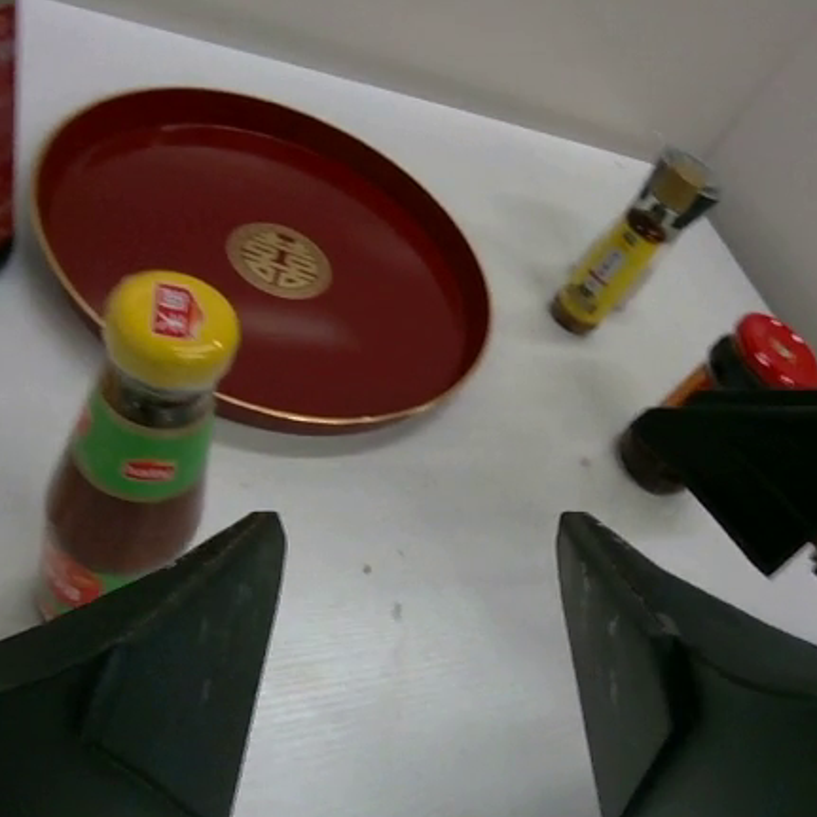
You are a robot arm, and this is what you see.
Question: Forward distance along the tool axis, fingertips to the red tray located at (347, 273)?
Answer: Approx. 34.2 centimeters.

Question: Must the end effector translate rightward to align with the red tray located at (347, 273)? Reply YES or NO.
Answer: NO.

